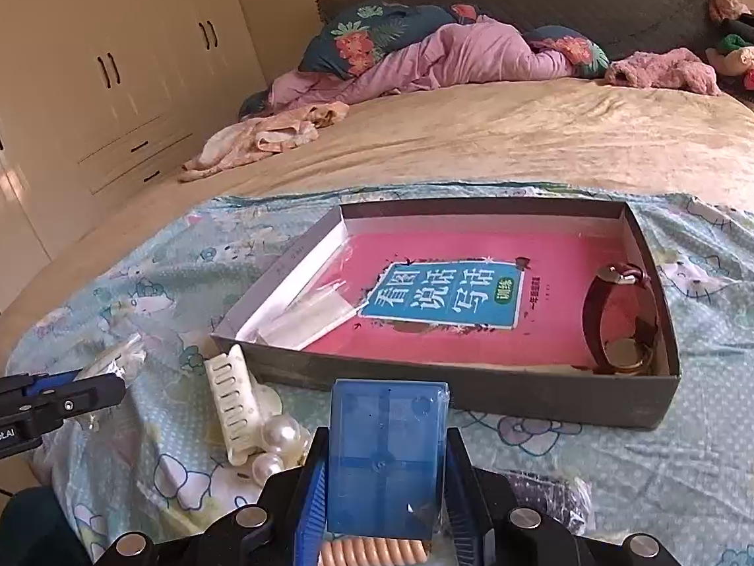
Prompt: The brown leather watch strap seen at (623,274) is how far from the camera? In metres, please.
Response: 0.178 metres

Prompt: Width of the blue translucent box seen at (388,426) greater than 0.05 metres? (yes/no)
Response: no

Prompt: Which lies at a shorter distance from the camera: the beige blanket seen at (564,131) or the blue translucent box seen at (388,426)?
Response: the blue translucent box

